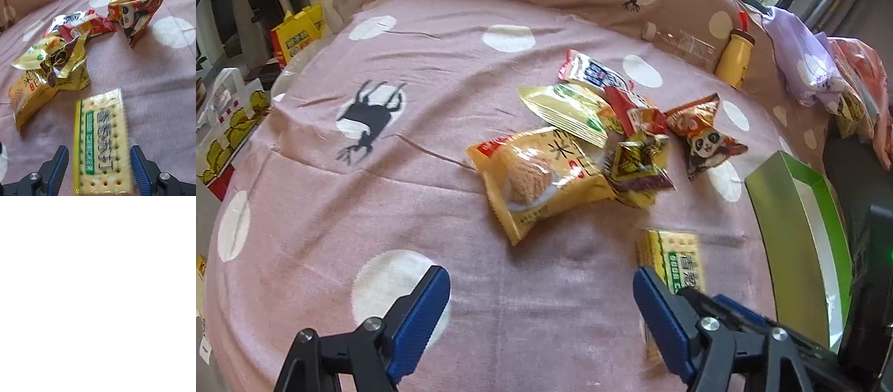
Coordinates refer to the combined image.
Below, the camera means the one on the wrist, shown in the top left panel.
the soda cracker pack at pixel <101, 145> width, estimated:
52 millimeters
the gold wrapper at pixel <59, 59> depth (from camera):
158 millimeters
